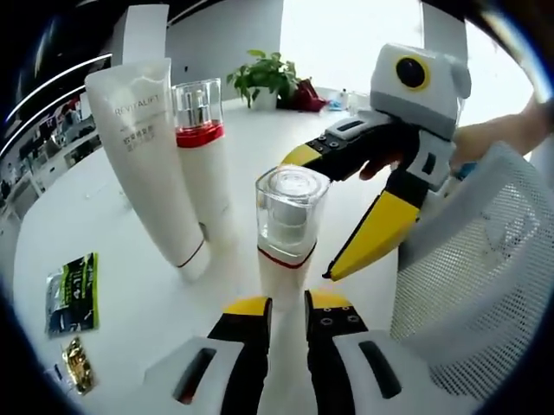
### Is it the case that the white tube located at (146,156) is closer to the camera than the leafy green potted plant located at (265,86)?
Yes

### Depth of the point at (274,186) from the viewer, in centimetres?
About 7.8 cm

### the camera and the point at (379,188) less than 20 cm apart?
No

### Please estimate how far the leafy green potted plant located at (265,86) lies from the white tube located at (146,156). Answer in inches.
About 34.6 in

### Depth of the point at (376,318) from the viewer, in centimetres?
About 13.2 cm

